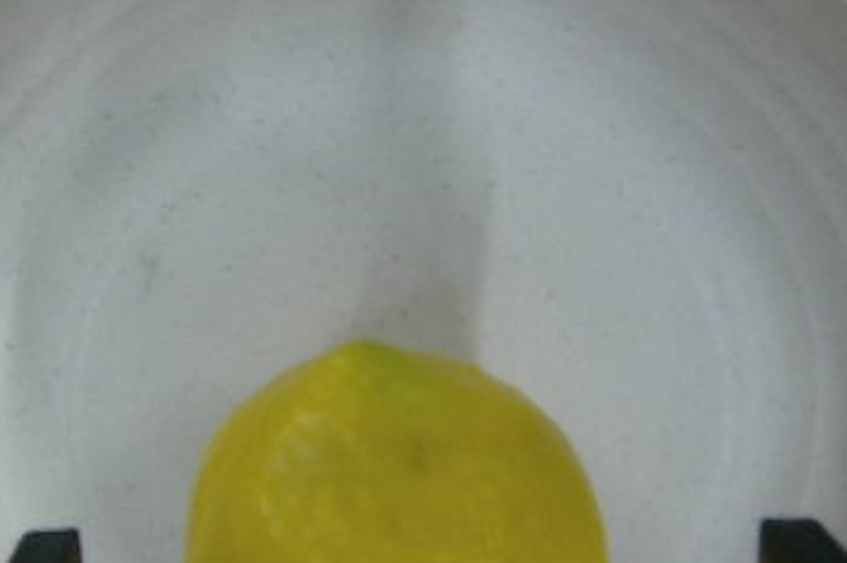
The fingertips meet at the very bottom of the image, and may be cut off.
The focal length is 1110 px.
[INFO] finger-to-lemon at (399, 557) gap: 2.6 cm
[INFO] pre-approach fingertip alignment for the bowl at (504, 101): right by 1.7 cm, then up by 6.3 cm
[INFO] the bowl at (504, 101) approach depth from the jaw tips: 3.0 cm
